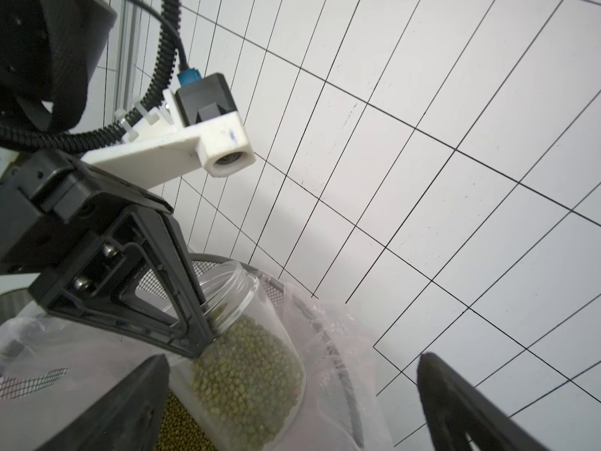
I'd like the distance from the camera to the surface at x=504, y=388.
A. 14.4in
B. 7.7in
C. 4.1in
A. 14.4in
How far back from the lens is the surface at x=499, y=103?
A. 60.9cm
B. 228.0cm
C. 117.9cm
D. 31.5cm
D. 31.5cm
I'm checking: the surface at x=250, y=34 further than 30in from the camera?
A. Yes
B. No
B. No
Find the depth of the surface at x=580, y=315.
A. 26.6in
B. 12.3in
B. 12.3in
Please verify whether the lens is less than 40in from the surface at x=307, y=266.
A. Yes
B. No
A. Yes
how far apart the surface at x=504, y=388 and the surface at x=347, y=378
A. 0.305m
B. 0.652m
A. 0.305m
